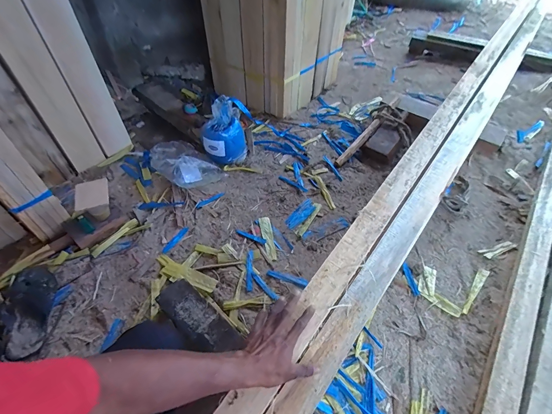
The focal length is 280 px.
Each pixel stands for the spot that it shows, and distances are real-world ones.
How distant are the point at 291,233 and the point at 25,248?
0.89 m

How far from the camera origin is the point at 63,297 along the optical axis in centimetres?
81.4

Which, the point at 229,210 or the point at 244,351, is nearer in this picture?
the point at 244,351

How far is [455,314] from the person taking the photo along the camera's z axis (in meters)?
0.80

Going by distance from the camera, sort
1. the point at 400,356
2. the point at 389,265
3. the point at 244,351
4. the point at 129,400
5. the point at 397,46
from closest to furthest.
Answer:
the point at 129,400
the point at 244,351
the point at 389,265
the point at 400,356
the point at 397,46

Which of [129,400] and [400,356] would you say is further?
[400,356]

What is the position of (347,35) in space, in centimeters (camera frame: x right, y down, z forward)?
(51.4, -123.4, 201.8)

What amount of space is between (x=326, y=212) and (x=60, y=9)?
1022 mm

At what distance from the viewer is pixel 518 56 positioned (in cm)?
122.4

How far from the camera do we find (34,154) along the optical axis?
104.5 cm

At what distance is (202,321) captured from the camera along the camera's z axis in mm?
693

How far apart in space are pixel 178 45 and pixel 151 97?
0.40m

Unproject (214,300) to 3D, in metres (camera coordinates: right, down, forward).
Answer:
(-0.176, 0.270, 0.806)

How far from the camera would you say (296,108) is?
1.45 m

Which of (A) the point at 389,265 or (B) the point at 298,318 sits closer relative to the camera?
(B) the point at 298,318

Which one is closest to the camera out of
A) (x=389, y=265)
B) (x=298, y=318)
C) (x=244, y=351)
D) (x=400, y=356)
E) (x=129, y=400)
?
(x=129, y=400)

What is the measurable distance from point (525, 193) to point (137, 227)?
141.7cm

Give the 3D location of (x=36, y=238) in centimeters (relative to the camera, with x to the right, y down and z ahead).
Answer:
(-81.5, 10.9, 95.5)

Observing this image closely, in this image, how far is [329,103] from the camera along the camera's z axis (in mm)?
1541

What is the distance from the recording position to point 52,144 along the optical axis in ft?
3.48

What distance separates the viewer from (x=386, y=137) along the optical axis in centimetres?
123.4

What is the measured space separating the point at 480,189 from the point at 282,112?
0.92 metres

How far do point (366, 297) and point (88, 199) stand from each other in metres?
0.82
